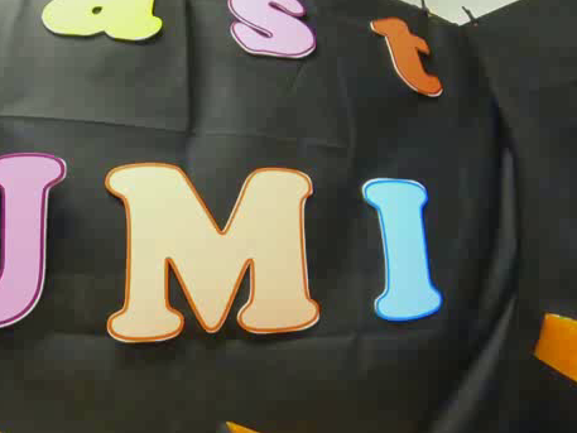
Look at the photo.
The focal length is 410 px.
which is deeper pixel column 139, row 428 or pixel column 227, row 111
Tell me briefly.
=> Pixel column 227, row 111 is the farther one.
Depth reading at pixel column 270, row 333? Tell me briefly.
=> The depth is 596 mm.
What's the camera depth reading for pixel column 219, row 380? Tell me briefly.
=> Close to 562 mm.
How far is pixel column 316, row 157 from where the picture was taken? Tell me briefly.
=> Somewhere near 681 mm.
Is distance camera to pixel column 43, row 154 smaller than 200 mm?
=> no
